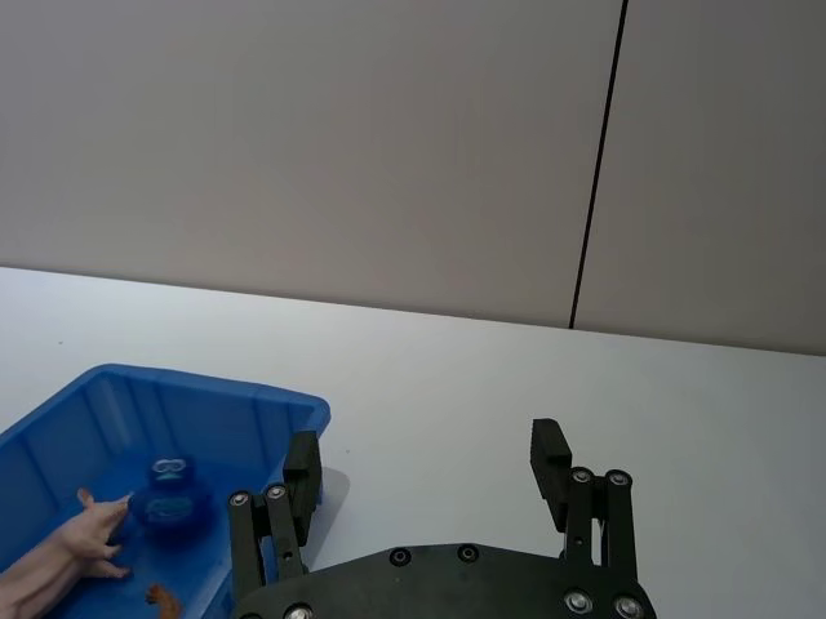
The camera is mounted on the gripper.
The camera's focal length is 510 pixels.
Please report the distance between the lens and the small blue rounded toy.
Roughly 0.302 metres
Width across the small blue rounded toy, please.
Roughly 0.046 metres
